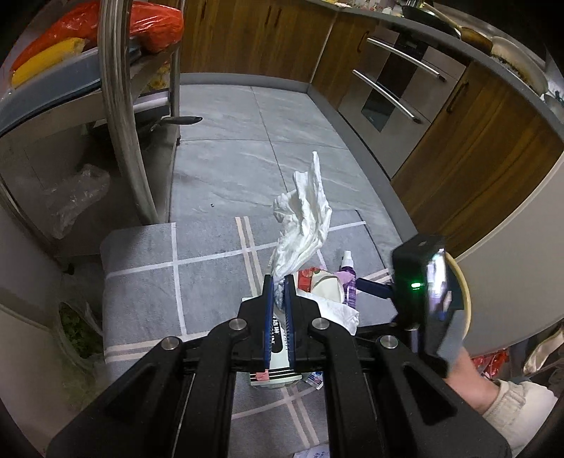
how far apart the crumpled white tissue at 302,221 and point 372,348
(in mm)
74 mm
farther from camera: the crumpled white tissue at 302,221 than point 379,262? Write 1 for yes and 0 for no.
0
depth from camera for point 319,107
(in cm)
129.6 cm
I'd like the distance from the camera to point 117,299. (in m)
0.247 m
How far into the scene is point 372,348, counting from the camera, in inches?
2.6 in
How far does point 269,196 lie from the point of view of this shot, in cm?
74.4 cm
